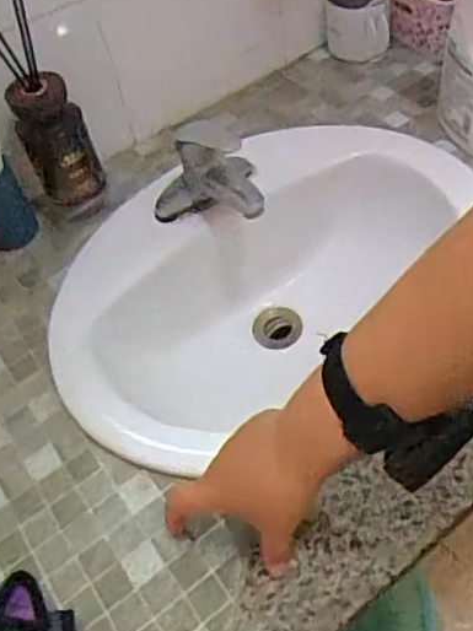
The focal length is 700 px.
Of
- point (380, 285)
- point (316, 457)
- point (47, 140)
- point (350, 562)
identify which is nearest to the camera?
point (316, 457)

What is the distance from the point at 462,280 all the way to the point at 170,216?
1.541 ft

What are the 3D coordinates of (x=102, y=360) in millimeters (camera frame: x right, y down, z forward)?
(-134, 44, 717)

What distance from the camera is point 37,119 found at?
70.9 centimetres

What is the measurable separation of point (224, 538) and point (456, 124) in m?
0.51

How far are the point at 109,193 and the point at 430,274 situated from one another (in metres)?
0.51

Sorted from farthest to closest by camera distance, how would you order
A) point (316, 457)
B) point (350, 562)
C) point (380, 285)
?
point (380, 285) → point (350, 562) → point (316, 457)

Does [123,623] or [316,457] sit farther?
[123,623]

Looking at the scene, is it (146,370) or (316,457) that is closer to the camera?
(316,457)

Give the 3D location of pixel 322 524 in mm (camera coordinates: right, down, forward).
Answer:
(68, 163, 558)

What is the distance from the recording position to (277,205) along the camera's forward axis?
79.6 centimetres

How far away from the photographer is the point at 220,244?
0.80 meters

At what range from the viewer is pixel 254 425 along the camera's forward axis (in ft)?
1.76

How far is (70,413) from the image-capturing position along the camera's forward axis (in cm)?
65.2

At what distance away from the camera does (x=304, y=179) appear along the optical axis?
79.9cm

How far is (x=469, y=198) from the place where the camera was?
0.77 m

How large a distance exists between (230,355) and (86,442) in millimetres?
222

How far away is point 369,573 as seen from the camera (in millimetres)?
528

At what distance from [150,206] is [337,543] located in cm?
40.9

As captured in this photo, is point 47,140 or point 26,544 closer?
point 26,544

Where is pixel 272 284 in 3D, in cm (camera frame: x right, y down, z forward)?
(4.2, -3.8, 82.4)

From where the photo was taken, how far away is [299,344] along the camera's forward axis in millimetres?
829

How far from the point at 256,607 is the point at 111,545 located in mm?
125
